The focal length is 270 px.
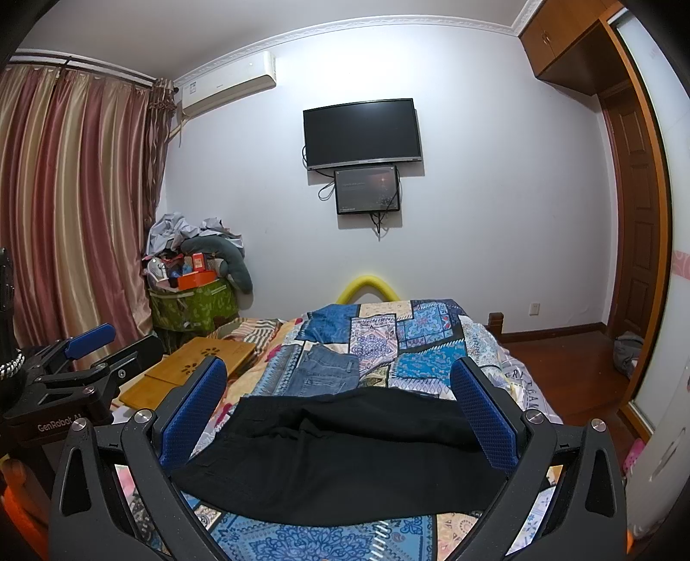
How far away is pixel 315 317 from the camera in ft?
3.452

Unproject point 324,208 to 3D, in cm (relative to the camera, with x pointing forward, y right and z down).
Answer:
(168.4, -8.9, -50.7)

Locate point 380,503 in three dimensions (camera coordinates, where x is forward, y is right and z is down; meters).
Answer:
(0.253, 0.055, 0.277)

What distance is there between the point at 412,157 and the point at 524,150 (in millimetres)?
834

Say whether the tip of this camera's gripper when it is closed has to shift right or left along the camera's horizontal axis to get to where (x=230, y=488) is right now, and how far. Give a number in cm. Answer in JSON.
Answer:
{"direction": "left", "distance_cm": 15.2}

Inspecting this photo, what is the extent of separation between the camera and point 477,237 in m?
1.543

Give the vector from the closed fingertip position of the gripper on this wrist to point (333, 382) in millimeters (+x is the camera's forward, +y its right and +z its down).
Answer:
(584, -13, 232)

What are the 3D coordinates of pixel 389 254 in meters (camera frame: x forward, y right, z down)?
(1.685, 0.333, -0.205)

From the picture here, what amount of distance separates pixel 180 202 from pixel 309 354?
6.061 feet

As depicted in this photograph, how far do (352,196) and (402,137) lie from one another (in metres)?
0.492

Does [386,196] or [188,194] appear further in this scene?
[188,194]

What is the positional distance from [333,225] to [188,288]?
1.028m

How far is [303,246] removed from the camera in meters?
1.776

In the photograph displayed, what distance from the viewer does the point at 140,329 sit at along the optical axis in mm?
1450

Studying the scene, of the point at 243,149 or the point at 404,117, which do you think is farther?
the point at 243,149

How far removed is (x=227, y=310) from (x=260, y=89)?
1655 mm

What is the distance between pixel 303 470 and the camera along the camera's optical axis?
12.68 inches

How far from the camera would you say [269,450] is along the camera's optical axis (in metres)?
0.370

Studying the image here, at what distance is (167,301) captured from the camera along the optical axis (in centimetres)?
156.5

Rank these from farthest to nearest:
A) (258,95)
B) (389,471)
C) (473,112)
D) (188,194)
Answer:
(188,194) > (258,95) > (473,112) > (389,471)

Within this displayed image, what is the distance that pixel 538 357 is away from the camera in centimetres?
141.9

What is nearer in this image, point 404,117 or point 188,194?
point 404,117

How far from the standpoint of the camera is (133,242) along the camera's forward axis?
1.500 meters

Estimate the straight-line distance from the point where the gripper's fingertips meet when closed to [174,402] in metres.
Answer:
0.080

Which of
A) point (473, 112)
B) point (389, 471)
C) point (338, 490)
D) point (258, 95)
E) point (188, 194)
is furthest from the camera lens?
point (188, 194)

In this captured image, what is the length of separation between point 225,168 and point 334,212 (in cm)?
91.2

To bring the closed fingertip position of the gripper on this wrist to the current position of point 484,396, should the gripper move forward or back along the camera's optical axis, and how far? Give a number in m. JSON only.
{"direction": "back", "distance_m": 0.048}
